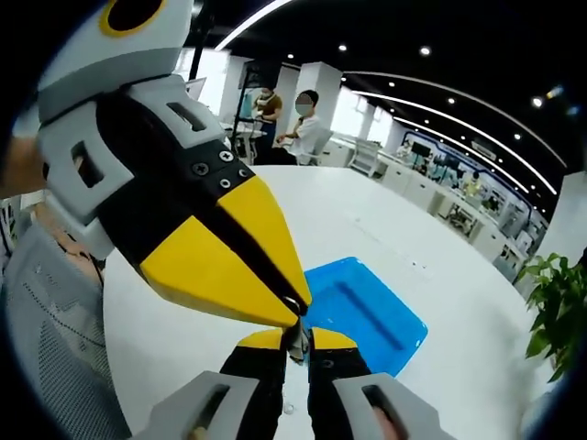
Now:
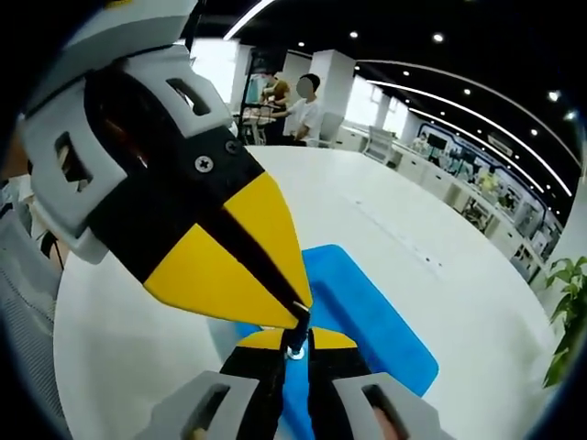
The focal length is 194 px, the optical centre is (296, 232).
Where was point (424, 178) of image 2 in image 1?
[408, 188]
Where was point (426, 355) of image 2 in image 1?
[419, 322]
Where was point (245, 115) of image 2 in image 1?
[238, 129]
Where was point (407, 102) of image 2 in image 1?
[392, 111]
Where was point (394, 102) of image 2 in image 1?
[379, 111]
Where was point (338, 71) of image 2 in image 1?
[326, 82]
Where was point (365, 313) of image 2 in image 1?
[377, 301]
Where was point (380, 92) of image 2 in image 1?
[365, 102]
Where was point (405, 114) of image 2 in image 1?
[390, 122]
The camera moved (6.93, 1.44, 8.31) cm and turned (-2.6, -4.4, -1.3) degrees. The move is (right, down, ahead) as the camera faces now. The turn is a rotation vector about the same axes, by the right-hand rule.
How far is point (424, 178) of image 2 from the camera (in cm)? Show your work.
In image 1: (408, 188)
Lens distortion: too large to triangulate
Depth by eye: about 190.7 cm
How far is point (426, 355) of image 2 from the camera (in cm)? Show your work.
In image 1: (419, 322)
Lens distortion: too large to triangulate
Depth by eye: about 10.6 cm
